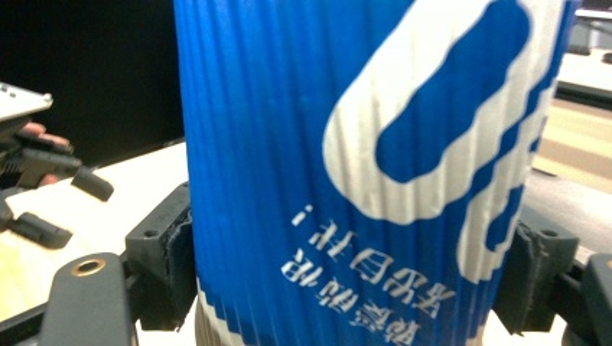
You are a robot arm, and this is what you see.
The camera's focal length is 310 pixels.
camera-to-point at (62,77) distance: 109.7 cm
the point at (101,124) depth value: 125.6 cm
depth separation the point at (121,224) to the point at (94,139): 82.0 cm
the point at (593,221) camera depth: 156.4 cm
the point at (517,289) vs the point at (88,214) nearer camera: the point at (517,289)
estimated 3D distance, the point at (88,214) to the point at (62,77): 93.1 cm
